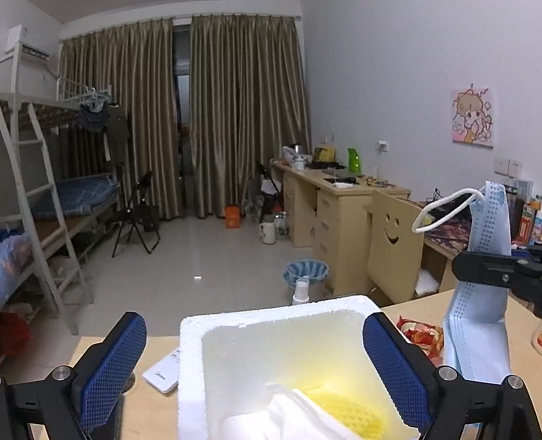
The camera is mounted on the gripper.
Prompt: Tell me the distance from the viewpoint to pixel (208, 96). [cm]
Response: 308 centimetres

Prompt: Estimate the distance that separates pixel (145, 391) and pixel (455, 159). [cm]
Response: 163 centimetres

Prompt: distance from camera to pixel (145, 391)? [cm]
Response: 29 centimetres

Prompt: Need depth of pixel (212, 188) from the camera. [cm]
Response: 340 centimetres

